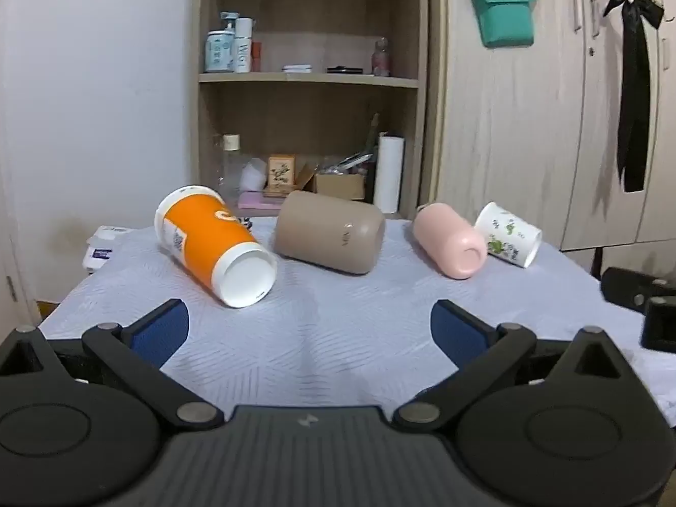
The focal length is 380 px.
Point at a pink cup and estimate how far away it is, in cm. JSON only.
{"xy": [448, 238], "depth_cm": 38.4}
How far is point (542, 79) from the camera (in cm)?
67.0
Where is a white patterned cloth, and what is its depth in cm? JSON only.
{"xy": [330, 337], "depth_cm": 29.2}
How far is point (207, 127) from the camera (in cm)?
81.4
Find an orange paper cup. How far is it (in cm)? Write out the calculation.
Pixel: (195, 225)
Edges: (190, 272), (239, 222)
Size in pixels = sqrt((239 - 190)**2 + (272 - 222)**2) = 70 px
Actual size ~ 6.7 cm
Distance from the camera = focal length * actual size / size in pixels = 380 * 6.7 / 70 = 36.4 cm
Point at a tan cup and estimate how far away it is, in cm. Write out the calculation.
Pixel: (339, 234)
Edges: (277, 222), (381, 242)
Size in pixels = sqrt((381 - 277)**2 + (242 - 222)**2) = 106 px
Actual size ~ 11.1 cm
Distance from the camera = focal length * actual size / size in pixels = 380 * 11.1 / 106 = 39.8 cm
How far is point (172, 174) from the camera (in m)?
1.122
